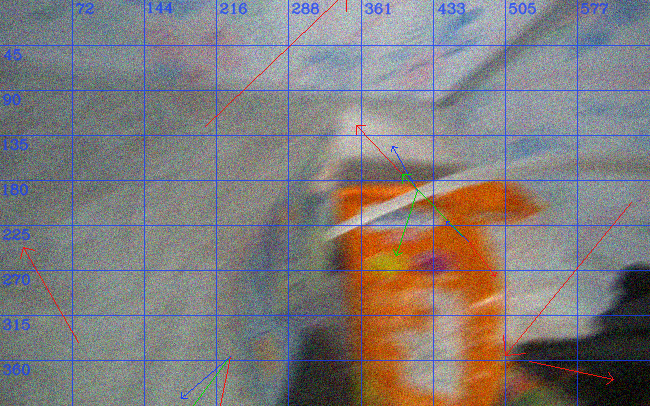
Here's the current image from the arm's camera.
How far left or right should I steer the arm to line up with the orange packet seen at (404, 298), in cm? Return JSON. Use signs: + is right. {"right_cm": 4.6}
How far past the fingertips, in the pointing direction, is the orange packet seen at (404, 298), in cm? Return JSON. {"result_cm": 2.5}
